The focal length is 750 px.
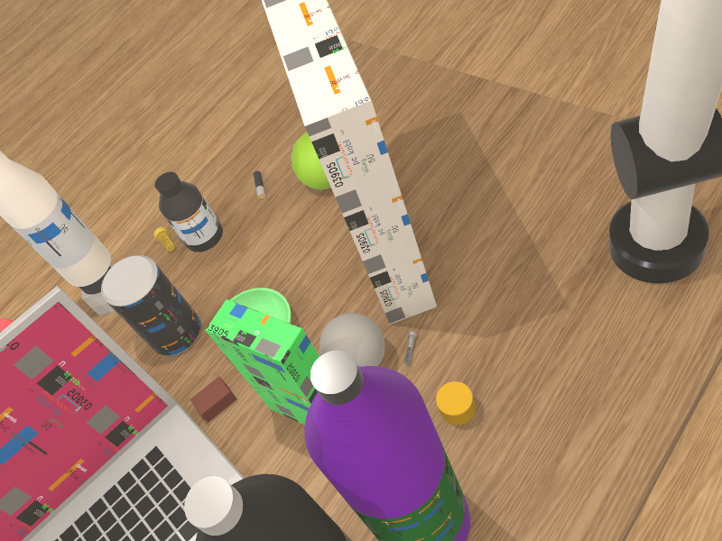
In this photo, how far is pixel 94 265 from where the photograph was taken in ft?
2.896

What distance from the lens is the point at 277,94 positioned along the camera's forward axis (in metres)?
1.117

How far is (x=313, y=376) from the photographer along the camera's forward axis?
465 mm

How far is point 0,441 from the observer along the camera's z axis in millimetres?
710

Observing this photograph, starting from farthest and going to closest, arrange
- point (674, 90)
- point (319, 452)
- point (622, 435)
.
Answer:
point (622, 435)
point (674, 90)
point (319, 452)

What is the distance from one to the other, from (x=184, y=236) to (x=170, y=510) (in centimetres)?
34.3

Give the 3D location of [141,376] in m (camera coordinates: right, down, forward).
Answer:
(-0.230, 0.111, 0.786)

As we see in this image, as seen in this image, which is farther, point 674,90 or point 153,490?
point 153,490

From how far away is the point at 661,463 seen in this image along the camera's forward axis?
68.6 centimetres

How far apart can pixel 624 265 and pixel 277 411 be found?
1.309 feet

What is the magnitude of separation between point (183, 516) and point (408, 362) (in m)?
0.278

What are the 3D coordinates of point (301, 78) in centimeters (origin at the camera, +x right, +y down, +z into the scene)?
(-4.9, -15.9, 62.5)

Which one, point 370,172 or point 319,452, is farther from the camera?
point 370,172

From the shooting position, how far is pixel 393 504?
0.537 metres

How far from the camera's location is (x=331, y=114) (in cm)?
59.2

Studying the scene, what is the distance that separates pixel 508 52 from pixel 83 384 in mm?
1647

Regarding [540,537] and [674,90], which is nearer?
[674,90]

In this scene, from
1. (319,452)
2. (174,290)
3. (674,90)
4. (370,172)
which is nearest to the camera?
(319,452)

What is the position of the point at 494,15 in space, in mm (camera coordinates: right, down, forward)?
(384, -735, 2167)

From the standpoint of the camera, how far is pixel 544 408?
742mm

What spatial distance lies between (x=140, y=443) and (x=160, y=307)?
0.489 feet

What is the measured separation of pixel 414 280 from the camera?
789 millimetres

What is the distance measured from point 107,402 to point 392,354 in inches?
11.84
